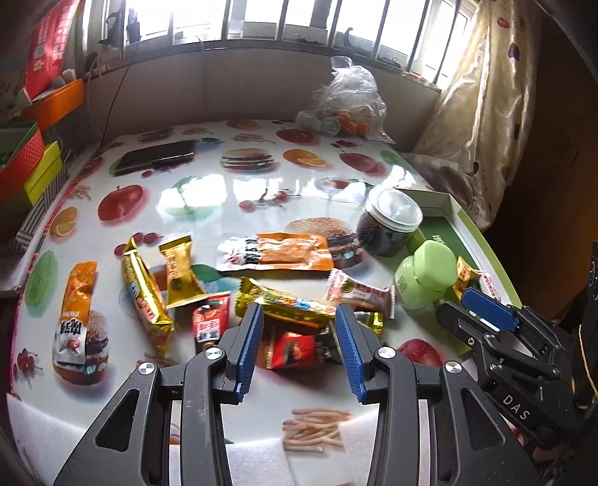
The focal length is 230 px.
Q: Estimate depth: the phone located at (157, 157).
A: 0.335 metres
Q: Depth reading at the green jar located at (426, 272)?
A: 0.187 metres
Q: Depth of the plastic bag located at (347, 108) from the viewer?
A: 0.443 metres
Q: Give me the depth of the pink-white candy located at (360, 292).
A: 0.211 metres
Q: Where along the depth axis is the red packet located at (295, 349), counting from the camera?
A: 0.170 metres
Q: In this picture, how far from the camera is the orange pouch located at (276, 256)?
A: 0.239 metres
Q: Report the point-to-point distance between the plastic bag located at (347, 108) and the green jar located at (426, 272).
A: 0.429 metres
Q: Out of the long gold bar located at (287, 303) and the spot at pixel (299, 166), which is closer in?
A: the long gold bar located at (287, 303)
